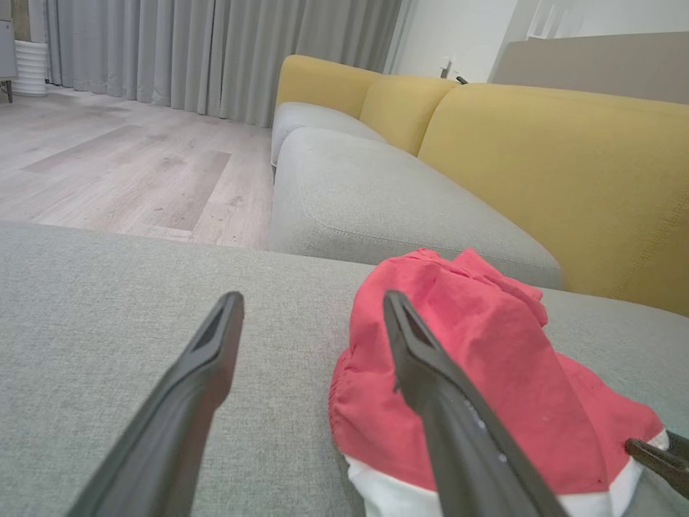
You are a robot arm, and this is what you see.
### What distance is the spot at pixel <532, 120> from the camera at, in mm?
989

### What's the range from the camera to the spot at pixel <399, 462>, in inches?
5.9

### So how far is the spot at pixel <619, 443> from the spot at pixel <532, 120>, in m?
0.962

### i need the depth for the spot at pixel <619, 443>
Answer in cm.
22.4

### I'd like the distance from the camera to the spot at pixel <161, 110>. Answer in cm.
293.6

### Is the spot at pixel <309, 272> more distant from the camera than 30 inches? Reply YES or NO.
NO

